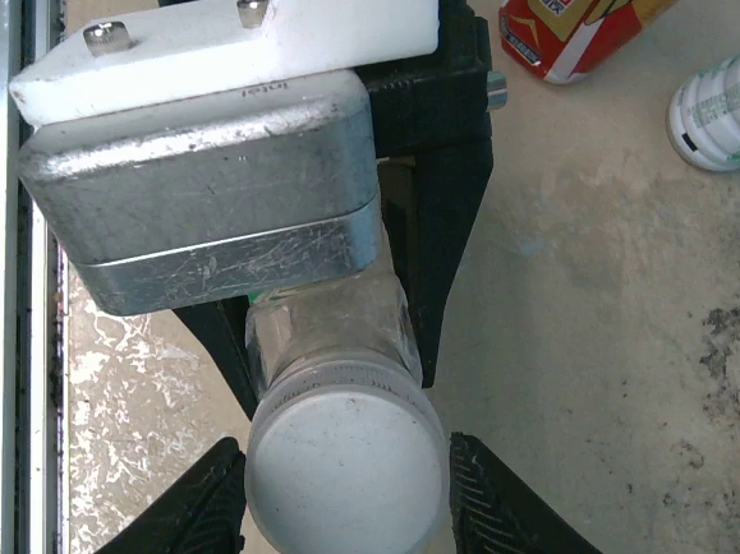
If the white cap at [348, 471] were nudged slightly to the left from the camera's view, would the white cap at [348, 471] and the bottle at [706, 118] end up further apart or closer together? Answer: further apart
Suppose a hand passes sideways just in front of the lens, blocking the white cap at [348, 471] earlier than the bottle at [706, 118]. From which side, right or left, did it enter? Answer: left
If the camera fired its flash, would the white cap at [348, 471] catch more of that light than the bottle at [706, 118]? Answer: yes
